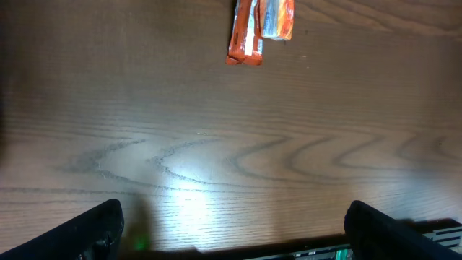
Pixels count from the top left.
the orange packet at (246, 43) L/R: right
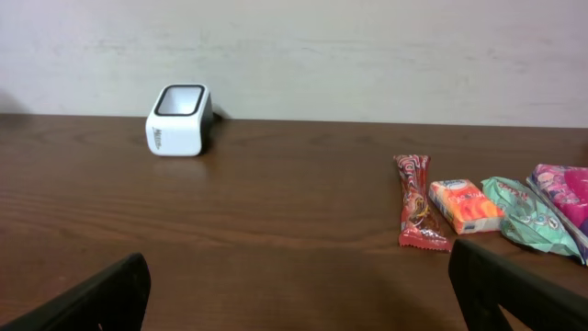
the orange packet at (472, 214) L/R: right
